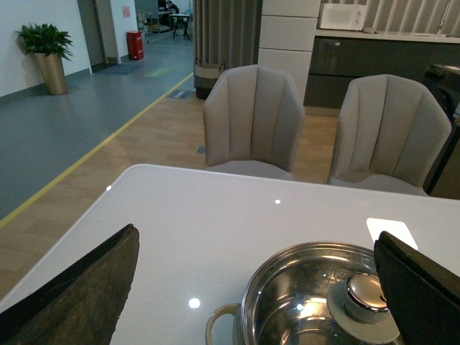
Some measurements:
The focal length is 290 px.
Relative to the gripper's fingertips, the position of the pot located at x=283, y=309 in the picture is lower.
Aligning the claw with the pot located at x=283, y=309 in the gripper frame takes 64 millimetres to the right and 276 millimetres down.
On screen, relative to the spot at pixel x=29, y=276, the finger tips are higher.
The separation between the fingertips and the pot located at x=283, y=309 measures 328 millimetres.
